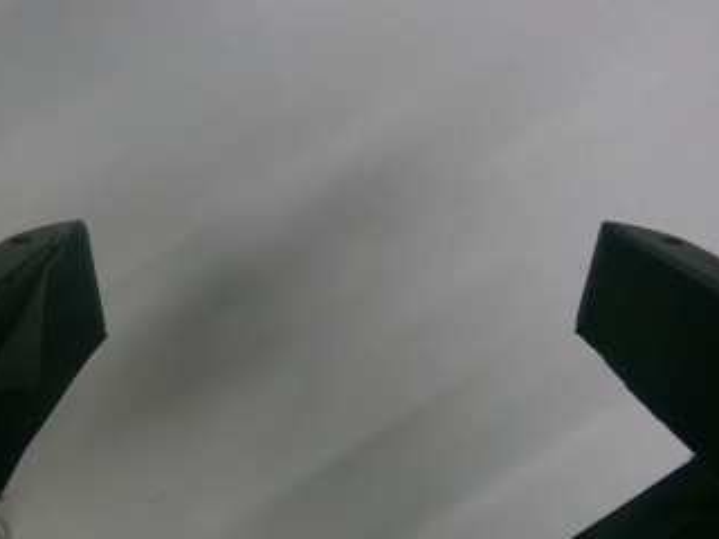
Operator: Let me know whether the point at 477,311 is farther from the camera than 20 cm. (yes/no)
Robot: no
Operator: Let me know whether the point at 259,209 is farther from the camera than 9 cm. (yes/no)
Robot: yes
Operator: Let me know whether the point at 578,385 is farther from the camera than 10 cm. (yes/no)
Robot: yes
